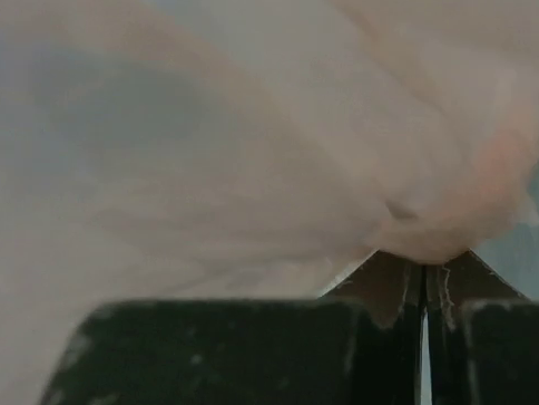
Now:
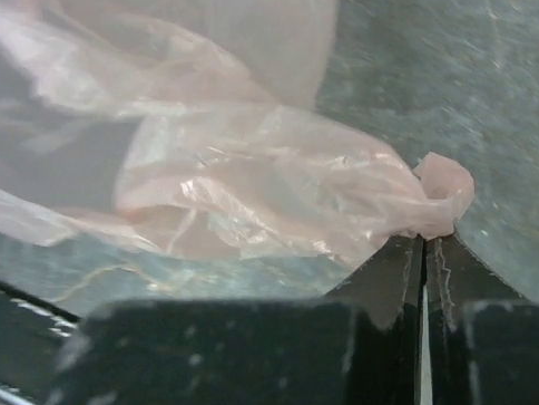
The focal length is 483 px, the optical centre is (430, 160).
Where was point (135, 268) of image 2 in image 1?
hidden
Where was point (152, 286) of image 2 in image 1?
hidden
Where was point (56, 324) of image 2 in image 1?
hidden
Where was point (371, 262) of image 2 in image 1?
on the gripper
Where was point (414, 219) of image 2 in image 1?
moved
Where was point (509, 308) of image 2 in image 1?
on the gripper
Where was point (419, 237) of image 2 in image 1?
on the gripper
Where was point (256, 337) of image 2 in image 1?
on the gripper
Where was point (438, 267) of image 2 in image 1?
on the gripper
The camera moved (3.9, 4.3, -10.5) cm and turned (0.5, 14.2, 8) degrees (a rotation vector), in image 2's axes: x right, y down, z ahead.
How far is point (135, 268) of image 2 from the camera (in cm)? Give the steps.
Match in image 1: hidden, so can't triangulate
Estimated depth ~ 38.0 cm
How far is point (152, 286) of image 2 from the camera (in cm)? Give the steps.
Match in image 1: hidden, so can't triangulate
Estimated depth ~ 37.9 cm
